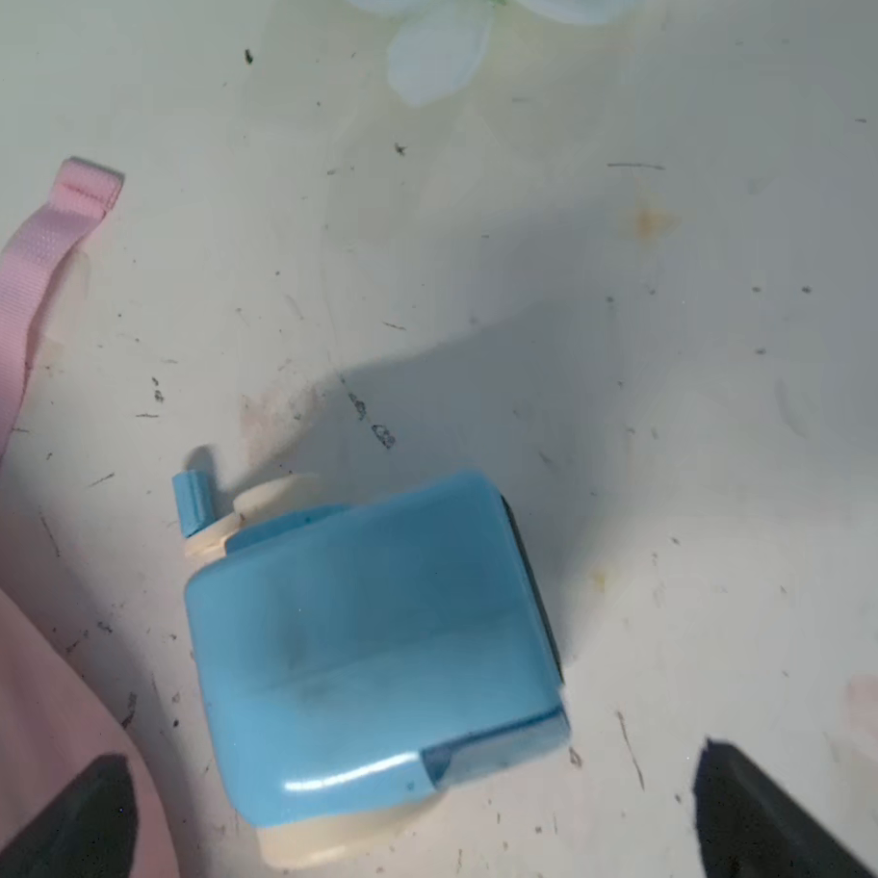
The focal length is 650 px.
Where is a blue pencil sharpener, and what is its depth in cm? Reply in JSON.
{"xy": [366, 648], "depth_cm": 14.0}
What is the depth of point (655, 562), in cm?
18.6
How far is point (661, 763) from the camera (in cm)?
17.6
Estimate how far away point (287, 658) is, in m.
0.144
